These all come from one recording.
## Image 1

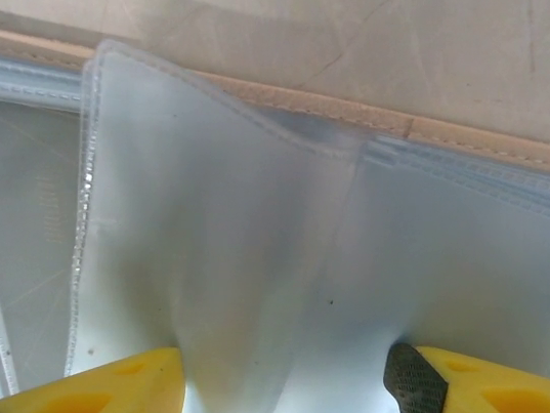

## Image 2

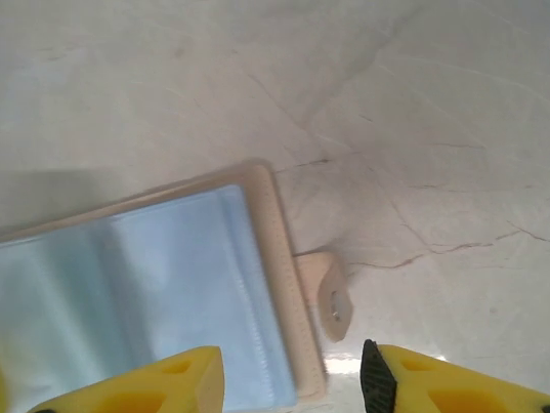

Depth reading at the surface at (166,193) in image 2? 17.8 cm
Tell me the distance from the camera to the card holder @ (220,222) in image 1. 8.2 cm
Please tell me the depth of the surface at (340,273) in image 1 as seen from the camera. 8.4 cm
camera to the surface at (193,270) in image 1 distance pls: 8.8 cm
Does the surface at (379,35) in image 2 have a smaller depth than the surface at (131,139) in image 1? No
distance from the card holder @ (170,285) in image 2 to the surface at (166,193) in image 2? 4.0 cm
